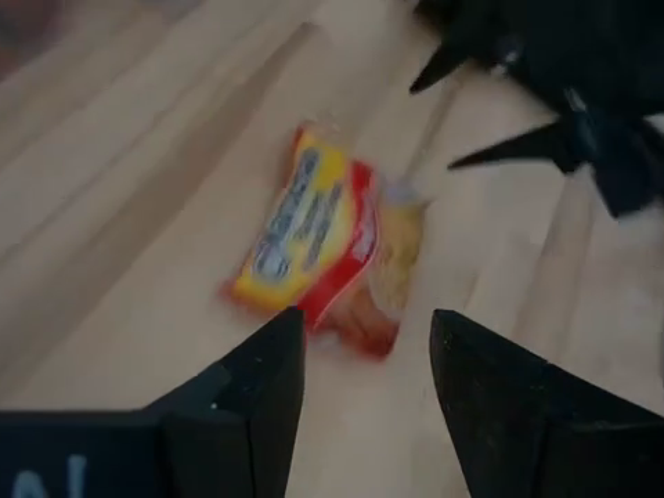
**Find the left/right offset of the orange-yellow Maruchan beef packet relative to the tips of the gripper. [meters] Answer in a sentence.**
I need to move sideways to line up with the orange-yellow Maruchan beef packet, and the move is 0.011 m to the left.

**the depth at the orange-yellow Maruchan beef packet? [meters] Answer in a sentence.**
Along the camera's viewing axis, the orange-yellow Maruchan beef packet is 0.286 m out.

